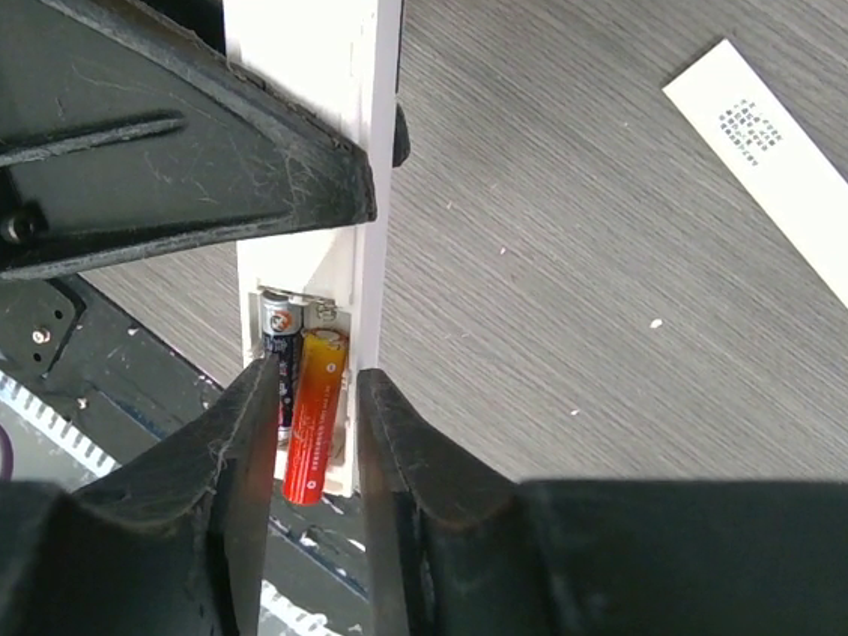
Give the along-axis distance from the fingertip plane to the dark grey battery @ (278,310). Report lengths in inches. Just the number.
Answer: 0.4
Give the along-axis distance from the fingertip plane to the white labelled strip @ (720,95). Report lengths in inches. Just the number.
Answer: 6.1
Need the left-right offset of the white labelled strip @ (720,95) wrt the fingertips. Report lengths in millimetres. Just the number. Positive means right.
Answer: 165
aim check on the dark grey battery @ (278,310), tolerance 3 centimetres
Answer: yes
